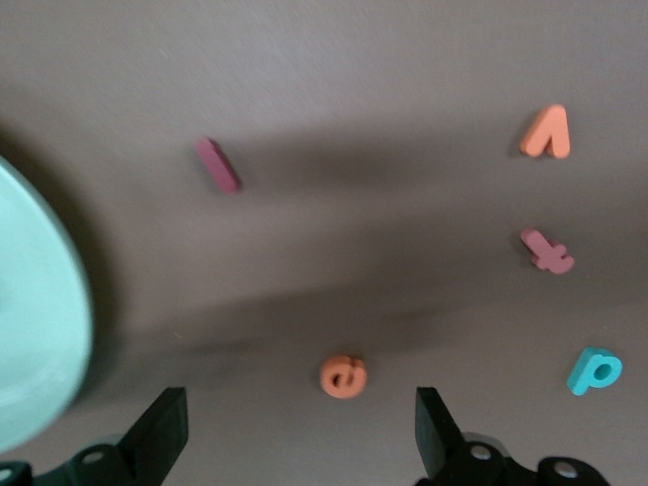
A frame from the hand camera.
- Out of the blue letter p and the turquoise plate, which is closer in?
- The turquoise plate
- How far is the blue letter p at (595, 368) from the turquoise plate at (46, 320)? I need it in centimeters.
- 31.6 centimetres
